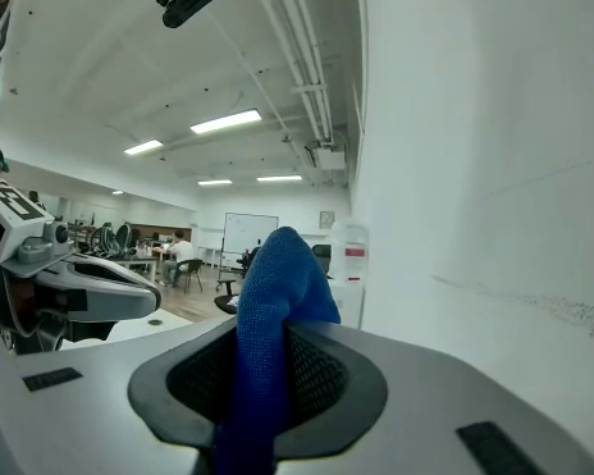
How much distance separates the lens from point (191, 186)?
210.50 inches

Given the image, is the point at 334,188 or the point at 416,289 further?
the point at 334,188

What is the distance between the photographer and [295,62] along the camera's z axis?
1363 mm

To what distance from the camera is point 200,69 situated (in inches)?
80.26

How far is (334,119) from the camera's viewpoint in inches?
128.07

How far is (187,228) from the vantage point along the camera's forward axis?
500.5 centimetres

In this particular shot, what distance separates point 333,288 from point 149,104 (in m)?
4.41

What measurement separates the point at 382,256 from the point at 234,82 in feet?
10.48

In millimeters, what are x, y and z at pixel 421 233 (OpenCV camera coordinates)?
(291, -4, 423)

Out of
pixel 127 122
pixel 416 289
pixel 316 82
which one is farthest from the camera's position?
pixel 127 122

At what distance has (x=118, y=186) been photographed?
366.5 cm

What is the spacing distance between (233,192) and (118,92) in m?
3.73

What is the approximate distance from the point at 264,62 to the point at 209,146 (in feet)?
9.13

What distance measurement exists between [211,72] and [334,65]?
5.986 ft

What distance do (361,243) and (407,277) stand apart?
94.4cm

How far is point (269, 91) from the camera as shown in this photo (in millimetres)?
2610

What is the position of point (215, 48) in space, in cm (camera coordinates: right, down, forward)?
(-99.6, -250.2, 171.4)

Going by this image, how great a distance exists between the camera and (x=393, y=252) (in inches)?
27.31

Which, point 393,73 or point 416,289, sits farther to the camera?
point 393,73

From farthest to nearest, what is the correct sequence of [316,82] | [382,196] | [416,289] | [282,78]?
[282,78]
[316,82]
[382,196]
[416,289]

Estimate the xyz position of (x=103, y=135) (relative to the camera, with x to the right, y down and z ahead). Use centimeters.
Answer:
(-485.1, -252.0, 302.2)

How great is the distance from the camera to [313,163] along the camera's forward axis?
405.7cm
